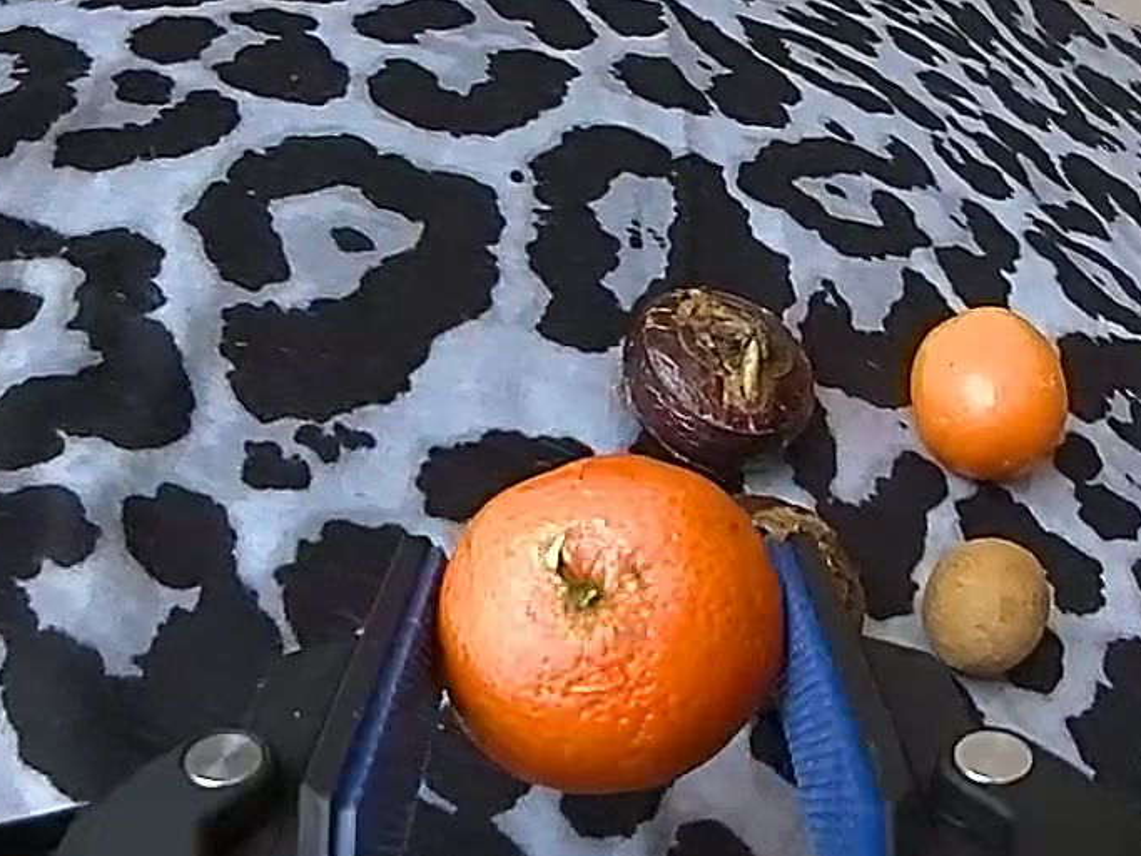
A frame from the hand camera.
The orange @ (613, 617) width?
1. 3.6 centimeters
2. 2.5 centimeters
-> 1
